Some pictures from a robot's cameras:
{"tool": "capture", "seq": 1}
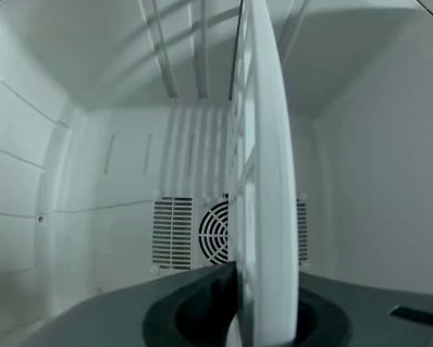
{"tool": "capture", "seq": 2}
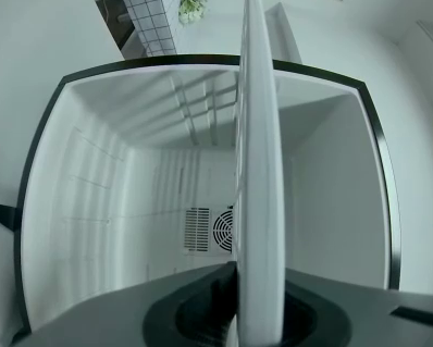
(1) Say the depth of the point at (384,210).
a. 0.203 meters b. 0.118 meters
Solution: b.
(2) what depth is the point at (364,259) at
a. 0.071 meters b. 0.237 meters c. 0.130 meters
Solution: c.
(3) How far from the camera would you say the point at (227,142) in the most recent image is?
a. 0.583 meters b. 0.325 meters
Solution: b.
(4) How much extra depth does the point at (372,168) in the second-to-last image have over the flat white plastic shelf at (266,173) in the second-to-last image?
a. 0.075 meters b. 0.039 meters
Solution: a.
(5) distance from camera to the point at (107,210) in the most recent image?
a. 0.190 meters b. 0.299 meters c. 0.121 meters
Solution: b.
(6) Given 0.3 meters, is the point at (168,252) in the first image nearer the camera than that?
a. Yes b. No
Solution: a.
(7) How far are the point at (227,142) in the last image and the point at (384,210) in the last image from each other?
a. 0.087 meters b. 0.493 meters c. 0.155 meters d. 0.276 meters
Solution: d.
